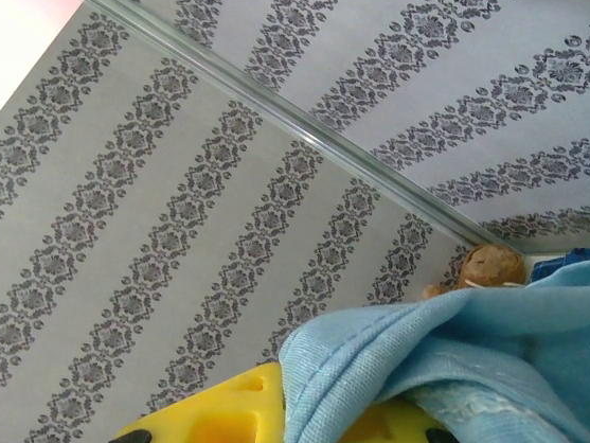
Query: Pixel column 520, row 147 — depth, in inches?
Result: It's 22.9 in away.
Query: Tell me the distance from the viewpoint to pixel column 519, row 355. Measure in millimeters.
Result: I'd estimate 97 mm.
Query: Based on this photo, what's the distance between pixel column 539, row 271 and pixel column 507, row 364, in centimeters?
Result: Roughly 68.7 cm.
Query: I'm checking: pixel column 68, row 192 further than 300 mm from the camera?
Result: Yes.
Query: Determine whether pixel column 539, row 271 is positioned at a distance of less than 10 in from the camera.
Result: No.
